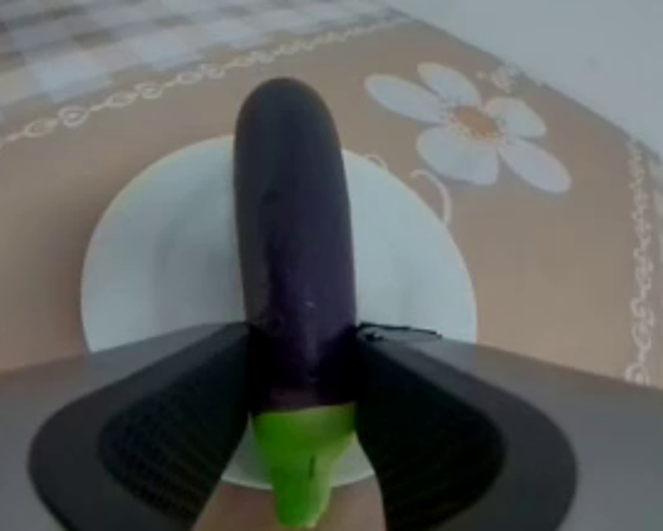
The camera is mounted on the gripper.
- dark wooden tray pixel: No dark wooden tray in this image.
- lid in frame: No.
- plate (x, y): (x=148, y=256)
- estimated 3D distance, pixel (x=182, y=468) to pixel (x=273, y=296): 0.052m.
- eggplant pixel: (x=288, y=210)
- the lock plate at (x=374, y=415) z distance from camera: Not in frame.
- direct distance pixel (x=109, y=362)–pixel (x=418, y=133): 0.254m.
